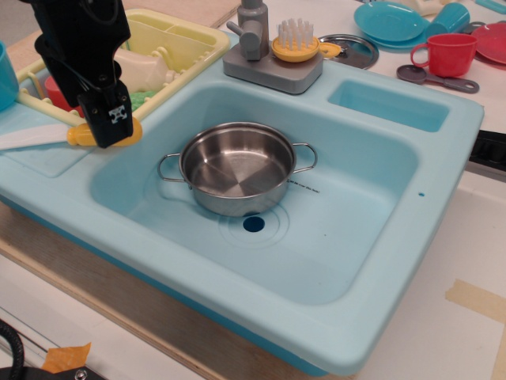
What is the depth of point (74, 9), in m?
0.274
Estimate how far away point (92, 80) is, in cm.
27.8
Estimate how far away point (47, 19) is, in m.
0.269
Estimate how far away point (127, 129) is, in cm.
33.3
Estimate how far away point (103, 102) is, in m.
0.293
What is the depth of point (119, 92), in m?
0.297
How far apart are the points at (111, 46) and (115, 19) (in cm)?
1.6
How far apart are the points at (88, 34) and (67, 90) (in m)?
0.077
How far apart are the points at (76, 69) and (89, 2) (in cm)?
3.9
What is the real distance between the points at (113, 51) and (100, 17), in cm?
2.1
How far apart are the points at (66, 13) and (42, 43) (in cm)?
6.4
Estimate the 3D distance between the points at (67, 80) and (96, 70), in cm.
7.7
